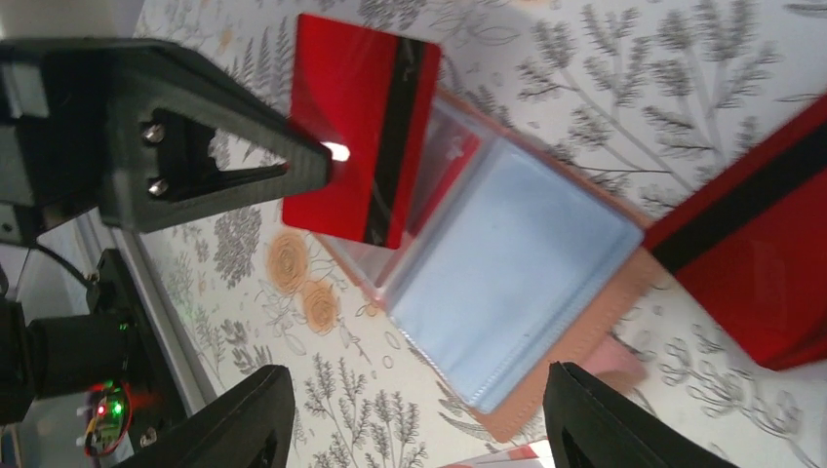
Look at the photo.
Scanning the photo from left to right, which object comes up first: the light blue pocket or the red VIP card at pixel (366, 70)?
(A) the light blue pocket
(B) the red VIP card
(B) the red VIP card
Suppose the image is mirrored top-to-bottom; is the red VIP card at pixel (366, 70) then positioned higher in it than the light blue pocket?
(A) no
(B) yes
(A) no
Which should a helper touch first if told to work through the objects from left to right in this photo, the red VIP card at pixel (366, 70) or the light blue pocket?
(A) the red VIP card
(B) the light blue pocket
(A) the red VIP card
Does a band rising from the image's bottom edge touch the light blue pocket before it touches the red VIP card at pixel (366, 70)?
(A) yes
(B) no
(A) yes
